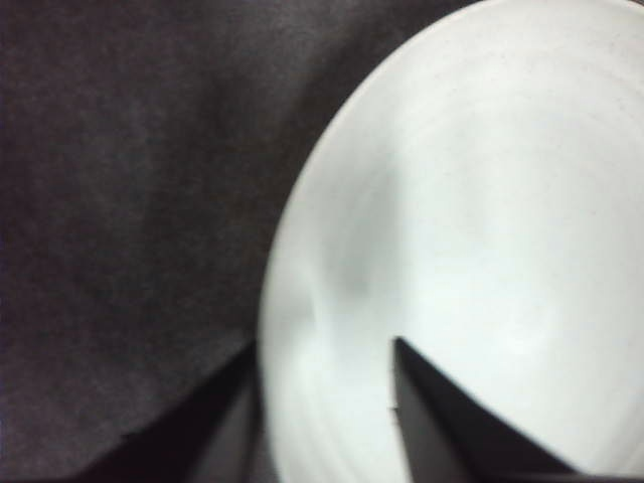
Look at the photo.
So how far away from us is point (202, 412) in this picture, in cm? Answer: ~8.5 centimeters
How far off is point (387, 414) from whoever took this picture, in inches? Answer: ~6.0 inches
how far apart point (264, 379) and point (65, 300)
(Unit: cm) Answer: ~5.8 centimeters
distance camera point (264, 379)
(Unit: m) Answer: ~0.117 meters
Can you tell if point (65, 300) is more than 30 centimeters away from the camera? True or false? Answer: False
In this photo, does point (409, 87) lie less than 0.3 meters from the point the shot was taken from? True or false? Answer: True
